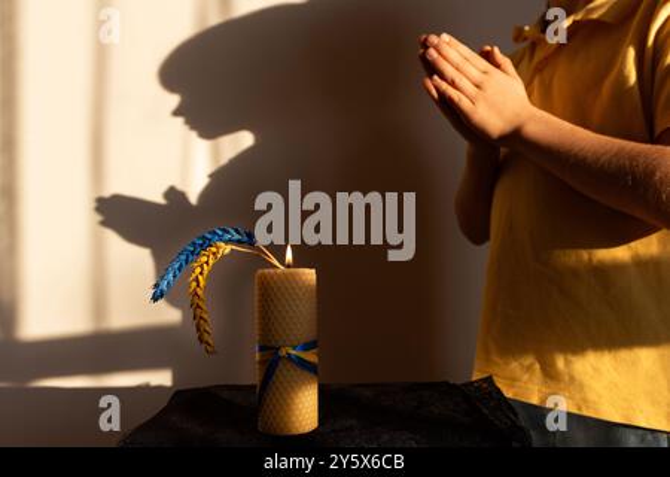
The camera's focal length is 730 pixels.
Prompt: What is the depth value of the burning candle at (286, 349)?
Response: 54.9 centimetres.

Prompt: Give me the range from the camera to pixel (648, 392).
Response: I'd say 57.8 centimetres.

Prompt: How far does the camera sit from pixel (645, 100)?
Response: 56.7 centimetres or so.

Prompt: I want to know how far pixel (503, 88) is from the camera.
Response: It's 61.2 centimetres away.

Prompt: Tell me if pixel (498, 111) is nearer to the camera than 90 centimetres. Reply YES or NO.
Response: YES

